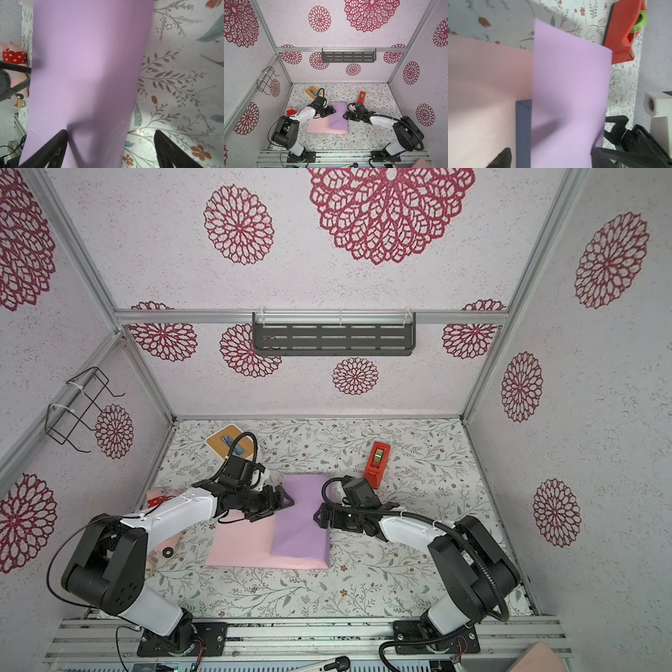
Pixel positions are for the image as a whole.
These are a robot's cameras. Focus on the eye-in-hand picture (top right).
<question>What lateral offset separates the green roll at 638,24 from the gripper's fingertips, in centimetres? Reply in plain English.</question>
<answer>The off-center distance of the green roll at 638,24 from the gripper centerline is 20.4 cm right.</answer>
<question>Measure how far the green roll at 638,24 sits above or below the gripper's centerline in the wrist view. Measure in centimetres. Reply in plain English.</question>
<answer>In the end effector's frame, the green roll at 638,24's up/down displacement from the approach line is 11.1 cm up.</answer>
